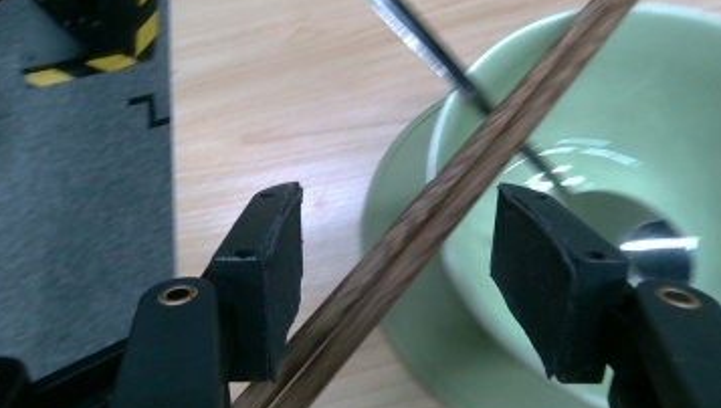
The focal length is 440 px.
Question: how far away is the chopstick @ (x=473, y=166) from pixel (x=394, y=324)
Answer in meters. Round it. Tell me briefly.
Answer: Somewhere around 0.10 meters.

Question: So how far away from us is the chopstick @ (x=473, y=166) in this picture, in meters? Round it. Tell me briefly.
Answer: Maybe 0.10 meters.

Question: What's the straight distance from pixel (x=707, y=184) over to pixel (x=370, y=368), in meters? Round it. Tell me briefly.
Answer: Somewhere around 0.14 meters.

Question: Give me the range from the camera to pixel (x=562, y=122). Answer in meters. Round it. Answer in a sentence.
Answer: The camera is 0.17 meters from pixel (x=562, y=122).

